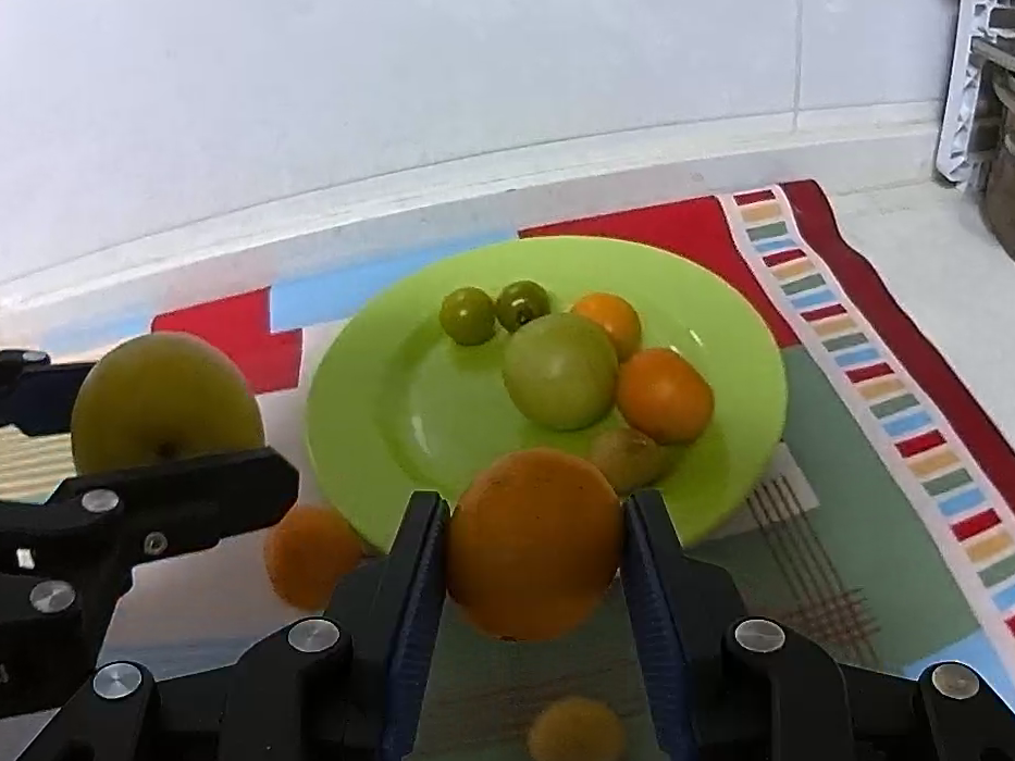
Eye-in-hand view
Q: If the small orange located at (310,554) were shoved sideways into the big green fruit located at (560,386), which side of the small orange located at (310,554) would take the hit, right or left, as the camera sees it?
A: right
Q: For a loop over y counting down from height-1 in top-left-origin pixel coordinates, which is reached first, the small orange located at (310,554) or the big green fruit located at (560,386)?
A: the small orange
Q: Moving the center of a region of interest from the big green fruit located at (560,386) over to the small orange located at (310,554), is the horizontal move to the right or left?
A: left
